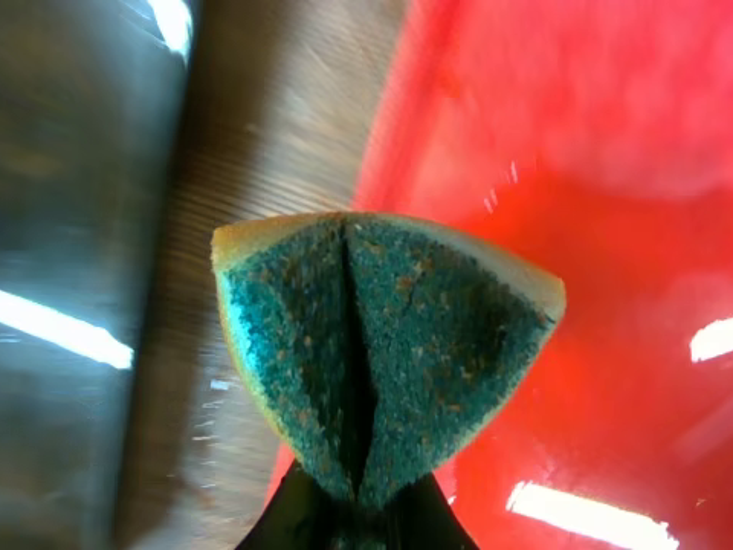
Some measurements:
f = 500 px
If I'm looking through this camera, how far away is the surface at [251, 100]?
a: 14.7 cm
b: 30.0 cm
a
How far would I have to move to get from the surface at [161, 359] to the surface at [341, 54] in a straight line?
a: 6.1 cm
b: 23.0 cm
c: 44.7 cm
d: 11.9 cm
d
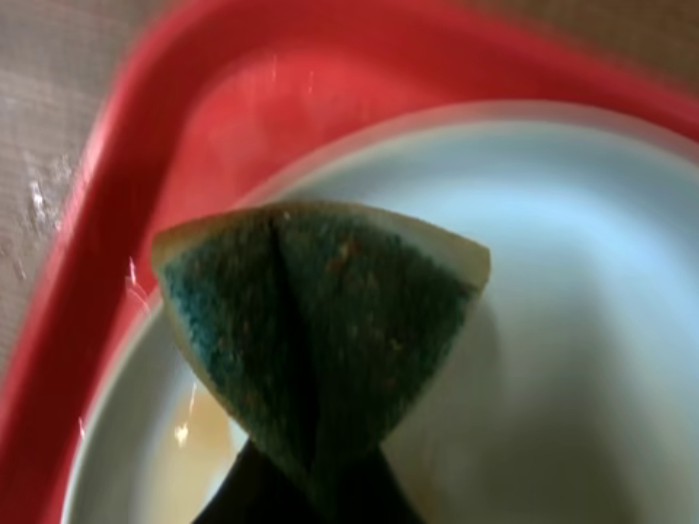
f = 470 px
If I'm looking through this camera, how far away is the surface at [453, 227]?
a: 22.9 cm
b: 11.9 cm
b
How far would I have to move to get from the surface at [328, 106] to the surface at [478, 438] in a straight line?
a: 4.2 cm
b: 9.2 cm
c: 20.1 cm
b
